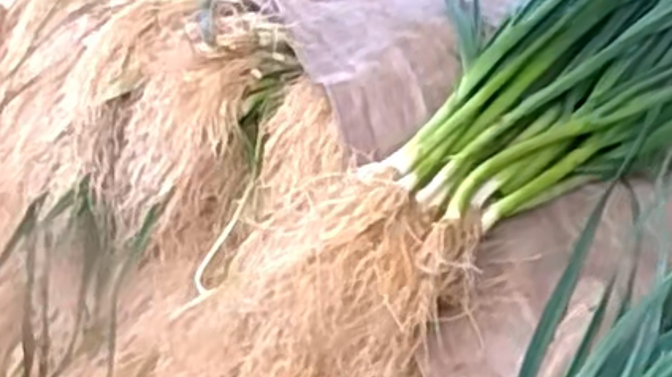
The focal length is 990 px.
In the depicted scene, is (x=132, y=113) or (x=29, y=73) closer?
(x=132, y=113)

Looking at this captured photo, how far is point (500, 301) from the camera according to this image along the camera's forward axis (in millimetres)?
628

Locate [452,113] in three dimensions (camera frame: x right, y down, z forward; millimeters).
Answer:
(80, -52, 673)

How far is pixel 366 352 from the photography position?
1.973 ft

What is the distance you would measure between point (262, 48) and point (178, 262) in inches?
8.12

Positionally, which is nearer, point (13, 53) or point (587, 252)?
point (587, 252)

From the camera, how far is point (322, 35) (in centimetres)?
79.9

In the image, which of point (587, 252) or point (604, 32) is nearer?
point (587, 252)

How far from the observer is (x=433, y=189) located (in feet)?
2.084

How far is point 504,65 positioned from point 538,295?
0.594ft

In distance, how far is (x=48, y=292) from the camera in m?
1.063

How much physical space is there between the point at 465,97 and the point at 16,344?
671 mm

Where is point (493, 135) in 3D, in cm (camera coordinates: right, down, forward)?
(11.0, -3.7, 68.2)

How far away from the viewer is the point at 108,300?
956 mm

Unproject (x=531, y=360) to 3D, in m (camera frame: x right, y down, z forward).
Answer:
(0.112, 0.099, 0.567)

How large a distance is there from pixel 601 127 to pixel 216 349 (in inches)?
13.11

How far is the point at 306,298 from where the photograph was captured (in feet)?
1.974

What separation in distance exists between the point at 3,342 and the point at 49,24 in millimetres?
368

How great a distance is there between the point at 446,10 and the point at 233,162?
219mm

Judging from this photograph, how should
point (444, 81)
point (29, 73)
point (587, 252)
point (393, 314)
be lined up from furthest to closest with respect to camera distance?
point (29, 73), point (444, 81), point (587, 252), point (393, 314)

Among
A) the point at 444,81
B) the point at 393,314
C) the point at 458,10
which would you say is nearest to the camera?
the point at 393,314

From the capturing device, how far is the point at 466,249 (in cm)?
61.8

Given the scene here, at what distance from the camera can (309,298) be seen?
1.972ft
